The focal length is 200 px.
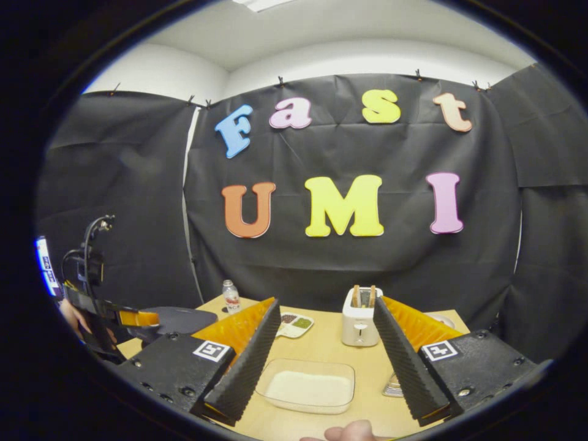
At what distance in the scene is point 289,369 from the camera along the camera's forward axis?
0.404 meters

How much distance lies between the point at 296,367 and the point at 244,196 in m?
0.871

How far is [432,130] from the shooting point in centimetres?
69.4

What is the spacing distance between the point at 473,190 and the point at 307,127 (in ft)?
2.915

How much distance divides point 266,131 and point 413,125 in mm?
761

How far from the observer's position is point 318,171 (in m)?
0.892

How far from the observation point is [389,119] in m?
0.772

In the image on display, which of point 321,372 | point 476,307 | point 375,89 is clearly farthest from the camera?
point 375,89

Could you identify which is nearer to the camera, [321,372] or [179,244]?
[321,372]

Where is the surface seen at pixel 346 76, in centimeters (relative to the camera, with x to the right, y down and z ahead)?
(25.7, -95.5, 82.0)

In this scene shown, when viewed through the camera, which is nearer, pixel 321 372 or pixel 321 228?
pixel 321 372

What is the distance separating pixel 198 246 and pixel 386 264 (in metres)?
1.005

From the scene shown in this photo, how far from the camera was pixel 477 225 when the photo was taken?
23.52 inches

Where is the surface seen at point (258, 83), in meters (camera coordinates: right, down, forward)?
(-0.285, -1.011, 0.979)

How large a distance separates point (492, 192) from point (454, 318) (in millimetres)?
694

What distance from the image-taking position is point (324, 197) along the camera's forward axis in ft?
2.890

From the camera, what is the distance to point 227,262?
990mm

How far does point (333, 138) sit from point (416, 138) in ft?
1.339

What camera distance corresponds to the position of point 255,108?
96.8 cm

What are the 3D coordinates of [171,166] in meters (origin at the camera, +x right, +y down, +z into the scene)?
(-0.707, -0.336, 0.913)

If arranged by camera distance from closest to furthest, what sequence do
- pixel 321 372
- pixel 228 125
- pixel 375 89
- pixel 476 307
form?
pixel 321 372 → pixel 476 307 → pixel 375 89 → pixel 228 125

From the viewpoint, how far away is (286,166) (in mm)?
931

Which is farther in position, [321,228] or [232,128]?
[232,128]
